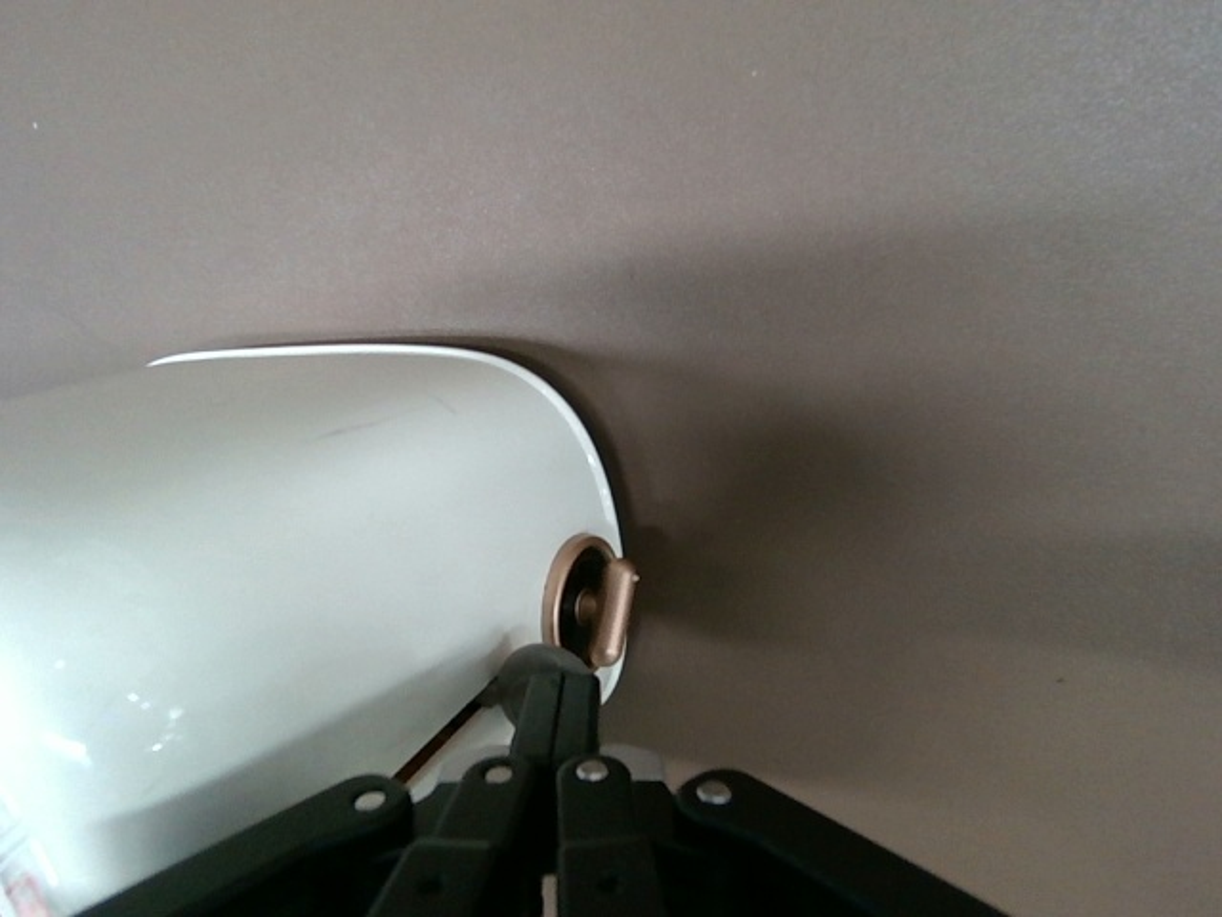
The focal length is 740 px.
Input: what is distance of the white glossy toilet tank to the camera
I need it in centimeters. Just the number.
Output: 12.7
